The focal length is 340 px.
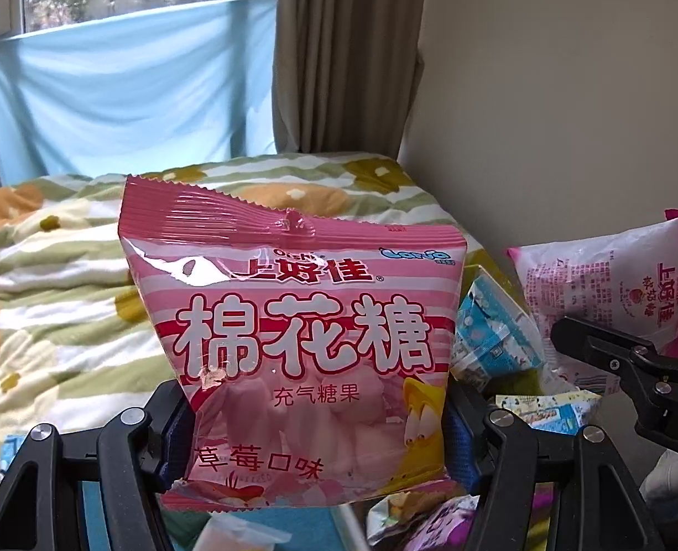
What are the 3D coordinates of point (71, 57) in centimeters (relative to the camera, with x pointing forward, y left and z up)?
(75.9, 96.5, 79.2)

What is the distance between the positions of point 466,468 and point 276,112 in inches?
51.83

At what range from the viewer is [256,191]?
0.912 m

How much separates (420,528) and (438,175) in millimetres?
1188

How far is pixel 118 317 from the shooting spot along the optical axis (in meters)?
0.604

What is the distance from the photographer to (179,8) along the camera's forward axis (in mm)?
853

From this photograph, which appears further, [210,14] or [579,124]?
[210,14]

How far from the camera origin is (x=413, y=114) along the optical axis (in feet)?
4.093

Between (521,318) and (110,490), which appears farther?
(521,318)

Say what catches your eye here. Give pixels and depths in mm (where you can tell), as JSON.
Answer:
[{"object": "pink marshmallow bag", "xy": [297, 350], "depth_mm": 80}, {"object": "purple packet", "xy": [429, 537], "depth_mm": 185}, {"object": "flowered quilt", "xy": [14, 300]}]

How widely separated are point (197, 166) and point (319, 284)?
1.171 m

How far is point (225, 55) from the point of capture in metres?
1.045

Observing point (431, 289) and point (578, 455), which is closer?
point (578, 455)

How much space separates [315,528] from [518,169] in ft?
3.184

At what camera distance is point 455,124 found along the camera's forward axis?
104.9cm

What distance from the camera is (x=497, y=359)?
321mm

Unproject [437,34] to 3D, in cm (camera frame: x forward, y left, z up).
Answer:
(97.5, -37.0, 86.1)

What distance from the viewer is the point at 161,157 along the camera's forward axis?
1.181m
